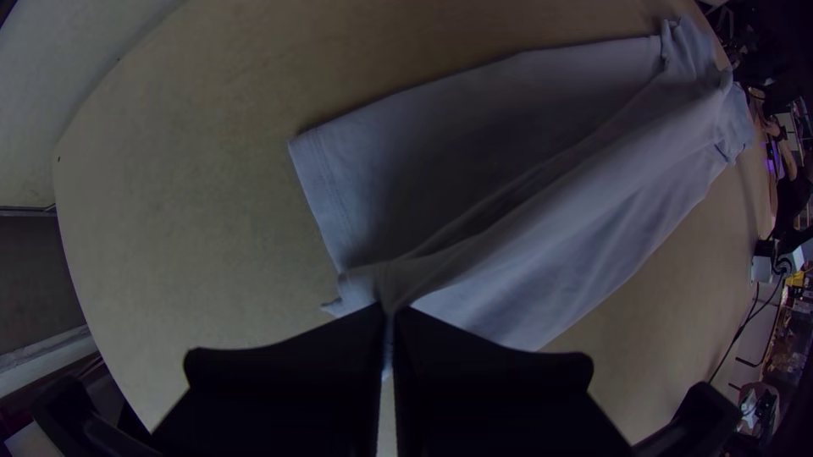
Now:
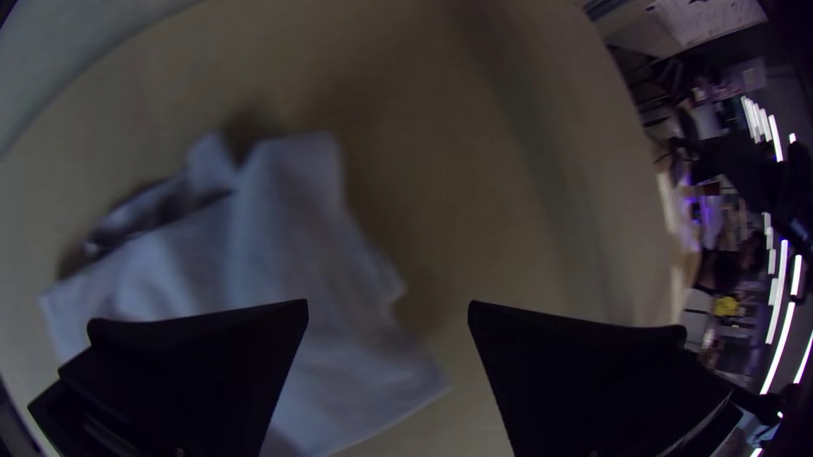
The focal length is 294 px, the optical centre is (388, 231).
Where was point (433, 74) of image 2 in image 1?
out of view
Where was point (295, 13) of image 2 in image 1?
out of view
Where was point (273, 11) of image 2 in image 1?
out of view
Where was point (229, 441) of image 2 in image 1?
on the gripper
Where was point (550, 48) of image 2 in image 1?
out of view
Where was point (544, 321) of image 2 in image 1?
on the gripper
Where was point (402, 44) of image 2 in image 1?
out of view
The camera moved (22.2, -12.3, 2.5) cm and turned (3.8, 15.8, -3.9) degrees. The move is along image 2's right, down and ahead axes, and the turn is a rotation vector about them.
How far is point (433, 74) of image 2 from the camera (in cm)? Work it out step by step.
In image 1: out of view, so can't triangulate
Depth by eye ≈ 26.9 cm
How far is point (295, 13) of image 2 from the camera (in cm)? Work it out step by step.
In image 1: out of view, so can't triangulate
Depth by eye ≈ 23.3 cm
